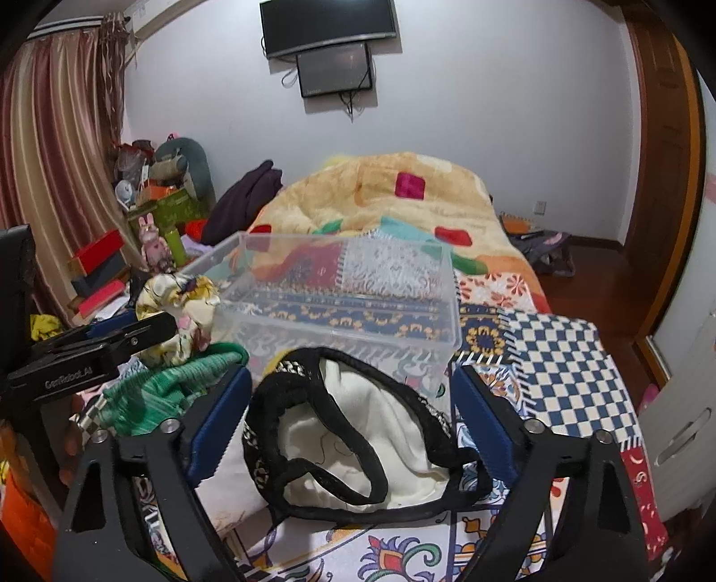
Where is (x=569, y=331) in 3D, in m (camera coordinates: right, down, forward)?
(0.251, 0.039, 0.242)

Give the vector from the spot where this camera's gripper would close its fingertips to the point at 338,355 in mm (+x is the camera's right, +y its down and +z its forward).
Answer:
(-7, -4, 23)

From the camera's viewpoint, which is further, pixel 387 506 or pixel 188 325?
pixel 188 325

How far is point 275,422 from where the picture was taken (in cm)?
11.4

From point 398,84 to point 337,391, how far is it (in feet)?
5.296

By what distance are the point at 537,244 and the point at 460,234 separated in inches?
35.76

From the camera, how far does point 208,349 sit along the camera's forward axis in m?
0.174

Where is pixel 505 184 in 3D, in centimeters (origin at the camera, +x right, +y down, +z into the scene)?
(95.7, -69.1, 140.2)

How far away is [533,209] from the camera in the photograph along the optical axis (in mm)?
1447

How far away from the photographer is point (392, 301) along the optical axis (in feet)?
1.049

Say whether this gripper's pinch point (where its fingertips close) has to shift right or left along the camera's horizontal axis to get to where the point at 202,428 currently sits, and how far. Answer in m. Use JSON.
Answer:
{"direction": "left", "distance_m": 0.044}

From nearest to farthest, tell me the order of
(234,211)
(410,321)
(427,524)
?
(427,524)
(410,321)
(234,211)

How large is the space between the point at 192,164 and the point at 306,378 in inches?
74.66

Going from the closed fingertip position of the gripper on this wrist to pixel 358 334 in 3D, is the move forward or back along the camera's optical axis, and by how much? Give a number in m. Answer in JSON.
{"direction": "forward", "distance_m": 0.033}

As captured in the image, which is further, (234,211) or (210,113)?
(210,113)

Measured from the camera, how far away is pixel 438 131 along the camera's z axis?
1.302m

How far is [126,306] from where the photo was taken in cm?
61.4

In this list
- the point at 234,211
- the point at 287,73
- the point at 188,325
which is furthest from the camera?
the point at 287,73

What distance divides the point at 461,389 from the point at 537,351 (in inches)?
7.84

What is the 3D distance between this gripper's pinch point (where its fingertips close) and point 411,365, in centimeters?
5.1

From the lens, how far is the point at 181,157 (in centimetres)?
140.0

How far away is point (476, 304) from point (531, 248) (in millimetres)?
1214

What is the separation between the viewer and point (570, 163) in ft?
3.888

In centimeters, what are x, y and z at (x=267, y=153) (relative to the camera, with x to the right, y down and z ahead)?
(-51.4, -90.2, 151.5)

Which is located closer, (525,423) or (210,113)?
(525,423)

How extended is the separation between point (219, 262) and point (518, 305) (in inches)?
16.85

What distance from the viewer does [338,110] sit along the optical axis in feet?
4.307
